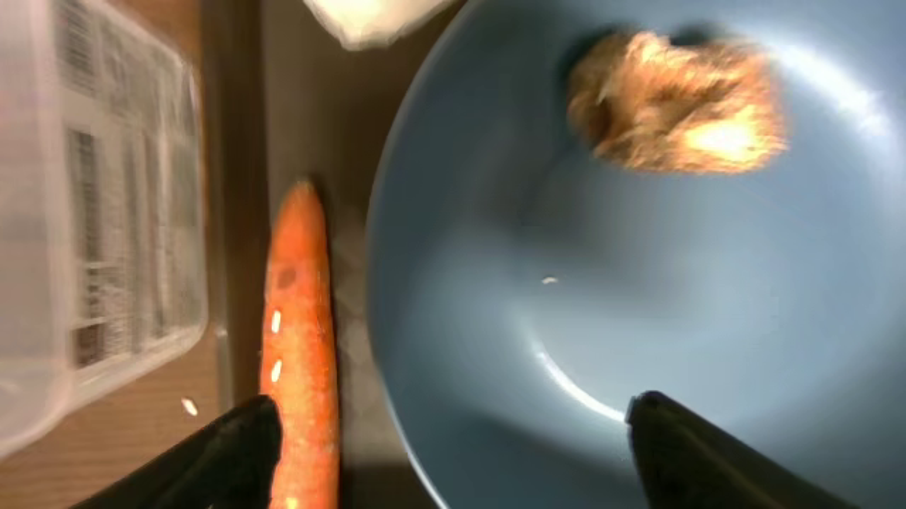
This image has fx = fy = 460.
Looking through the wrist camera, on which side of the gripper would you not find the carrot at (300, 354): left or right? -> right
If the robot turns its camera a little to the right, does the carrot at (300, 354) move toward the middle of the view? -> no
